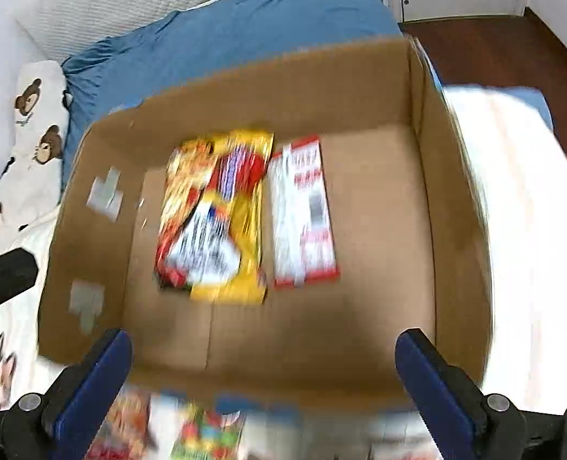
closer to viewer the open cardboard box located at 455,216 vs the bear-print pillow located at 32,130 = the open cardboard box
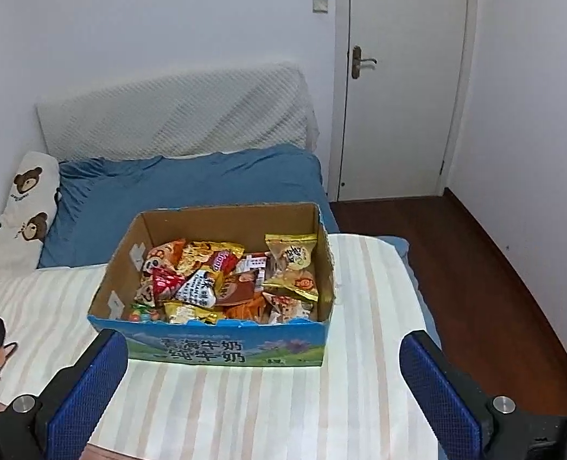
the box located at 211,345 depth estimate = 41 cm
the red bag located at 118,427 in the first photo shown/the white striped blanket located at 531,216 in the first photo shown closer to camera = the white striped blanket
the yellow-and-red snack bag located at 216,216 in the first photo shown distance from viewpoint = 29 cm
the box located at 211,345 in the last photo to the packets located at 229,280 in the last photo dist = 16 cm
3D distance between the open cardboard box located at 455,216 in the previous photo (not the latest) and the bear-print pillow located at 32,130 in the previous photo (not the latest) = 137 cm
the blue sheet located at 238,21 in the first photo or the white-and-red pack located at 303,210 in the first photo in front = the white-and-red pack
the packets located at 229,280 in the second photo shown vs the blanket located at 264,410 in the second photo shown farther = the packets
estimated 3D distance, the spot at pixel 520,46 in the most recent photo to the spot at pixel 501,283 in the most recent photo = 128 cm
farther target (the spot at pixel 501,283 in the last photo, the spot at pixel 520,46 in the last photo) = the spot at pixel 501,283 in the last photo
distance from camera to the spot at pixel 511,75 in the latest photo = 132 cm
